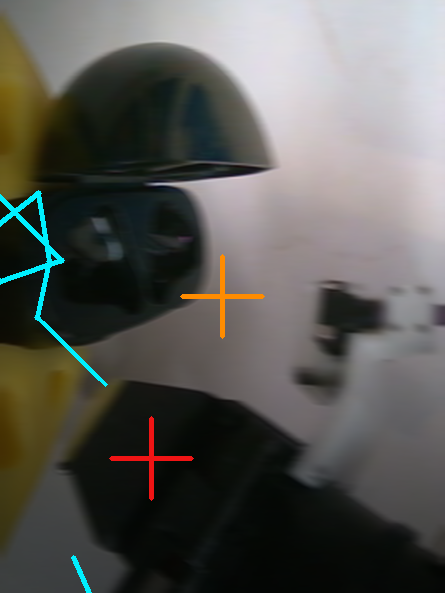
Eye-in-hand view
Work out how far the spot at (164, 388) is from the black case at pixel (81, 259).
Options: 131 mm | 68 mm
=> 131 mm
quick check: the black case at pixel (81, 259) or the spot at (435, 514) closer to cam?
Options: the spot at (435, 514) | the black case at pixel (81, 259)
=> the black case at pixel (81, 259)
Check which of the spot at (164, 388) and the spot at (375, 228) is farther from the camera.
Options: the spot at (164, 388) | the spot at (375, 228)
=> the spot at (375, 228)
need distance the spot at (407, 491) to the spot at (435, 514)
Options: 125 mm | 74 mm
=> 125 mm
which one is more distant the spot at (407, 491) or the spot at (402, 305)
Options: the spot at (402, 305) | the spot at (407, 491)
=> the spot at (407, 491)
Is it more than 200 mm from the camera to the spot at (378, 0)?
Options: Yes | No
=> Yes
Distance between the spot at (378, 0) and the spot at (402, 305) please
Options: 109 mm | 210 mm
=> 210 mm
